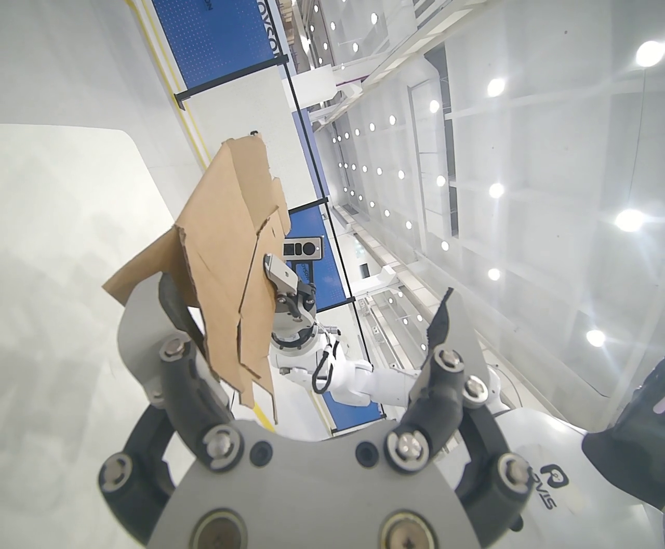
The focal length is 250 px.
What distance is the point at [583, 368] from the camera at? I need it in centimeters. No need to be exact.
approx. 326 cm
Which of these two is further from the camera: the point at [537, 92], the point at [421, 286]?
the point at [421, 286]
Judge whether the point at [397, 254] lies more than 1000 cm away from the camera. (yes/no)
no
